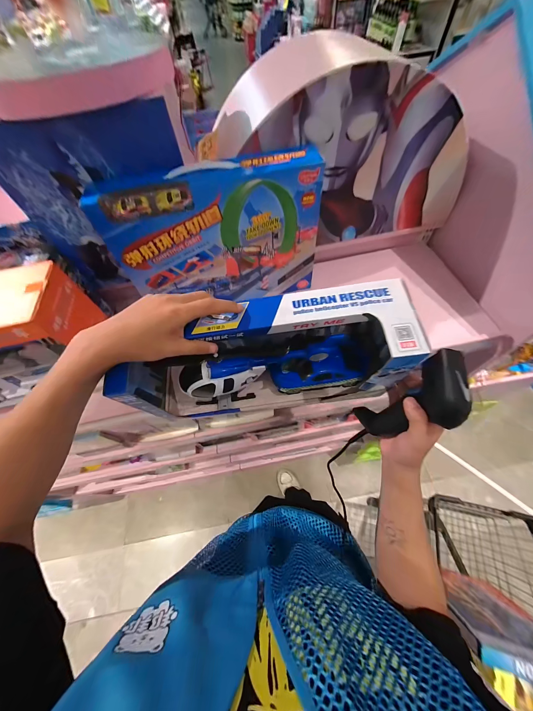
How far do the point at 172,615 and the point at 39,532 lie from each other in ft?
5.198

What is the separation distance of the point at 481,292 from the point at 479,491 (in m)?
1.308

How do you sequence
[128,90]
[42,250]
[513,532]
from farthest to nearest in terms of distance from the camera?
[513,532] → [42,250] → [128,90]

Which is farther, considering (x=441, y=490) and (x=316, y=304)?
(x=441, y=490)

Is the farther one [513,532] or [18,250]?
[513,532]

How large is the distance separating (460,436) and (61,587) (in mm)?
2285

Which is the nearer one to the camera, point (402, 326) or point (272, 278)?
point (402, 326)

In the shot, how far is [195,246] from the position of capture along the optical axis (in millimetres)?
476

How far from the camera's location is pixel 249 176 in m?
0.400

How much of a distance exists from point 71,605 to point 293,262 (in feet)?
6.200

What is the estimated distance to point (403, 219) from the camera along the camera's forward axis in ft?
1.966

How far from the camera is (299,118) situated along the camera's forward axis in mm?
405

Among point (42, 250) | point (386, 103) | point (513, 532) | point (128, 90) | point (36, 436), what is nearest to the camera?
point (36, 436)

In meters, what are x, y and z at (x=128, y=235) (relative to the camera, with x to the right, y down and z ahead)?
(-0.243, -0.211, 0.433)

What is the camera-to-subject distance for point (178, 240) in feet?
1.506

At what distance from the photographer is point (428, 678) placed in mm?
205

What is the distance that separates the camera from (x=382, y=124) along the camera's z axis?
16.92 inches

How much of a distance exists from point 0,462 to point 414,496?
1.660ft

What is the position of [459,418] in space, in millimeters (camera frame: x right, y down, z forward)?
(241, 79, 307)

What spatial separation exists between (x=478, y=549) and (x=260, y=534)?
40.57 inches

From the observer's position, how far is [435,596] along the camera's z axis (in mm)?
355

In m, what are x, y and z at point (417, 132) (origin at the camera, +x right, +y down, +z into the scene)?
(0.277, -0.409, 0.452)

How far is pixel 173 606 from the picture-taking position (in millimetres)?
266
